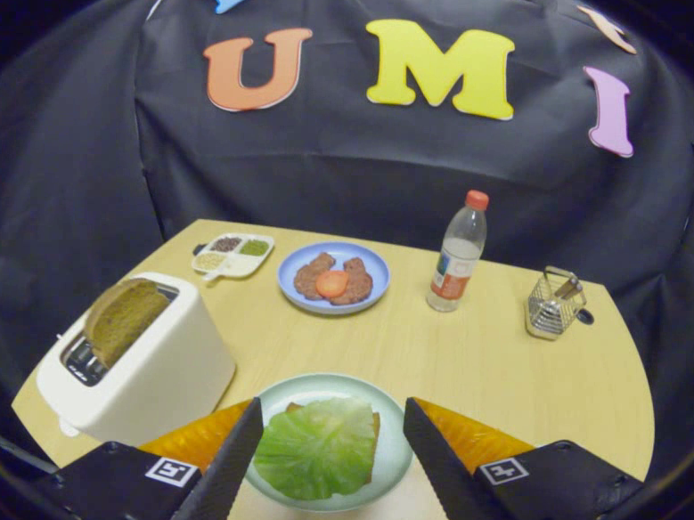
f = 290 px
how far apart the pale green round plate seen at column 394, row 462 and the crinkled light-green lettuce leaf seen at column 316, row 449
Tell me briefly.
About 0.088 m.
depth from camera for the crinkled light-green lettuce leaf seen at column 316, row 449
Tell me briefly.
Looks like 0.233 m.
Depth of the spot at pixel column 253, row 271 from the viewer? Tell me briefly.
Roughly 0.542 m from the viewpoint.
